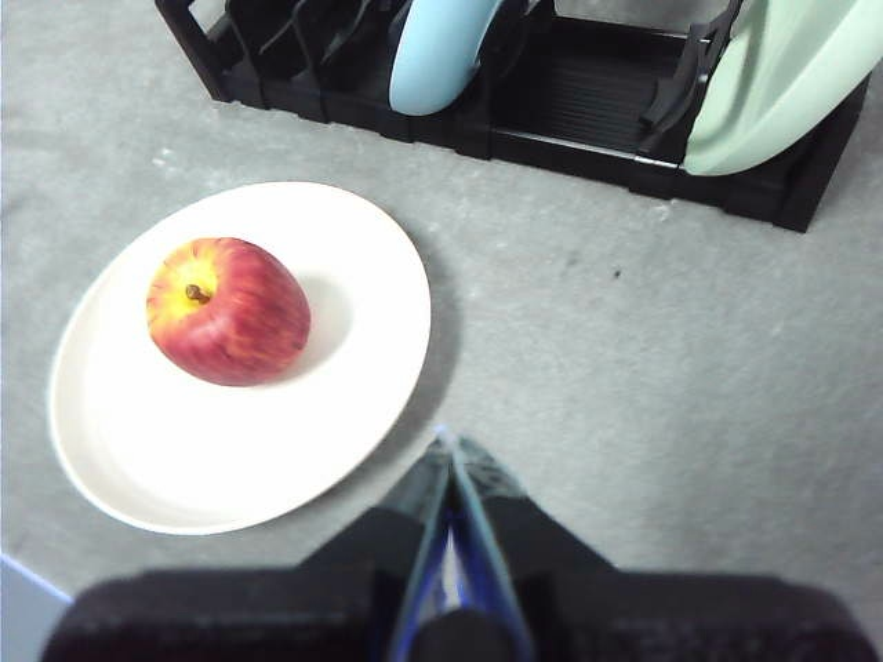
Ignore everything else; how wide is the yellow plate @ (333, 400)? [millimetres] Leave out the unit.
202

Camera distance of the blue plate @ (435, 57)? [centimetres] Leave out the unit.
29.0

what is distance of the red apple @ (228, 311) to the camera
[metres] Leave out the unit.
0.278

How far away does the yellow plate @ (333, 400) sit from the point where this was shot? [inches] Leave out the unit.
12.5

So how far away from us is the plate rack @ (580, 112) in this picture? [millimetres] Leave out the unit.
386

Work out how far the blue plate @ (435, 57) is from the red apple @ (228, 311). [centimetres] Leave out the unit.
15.1

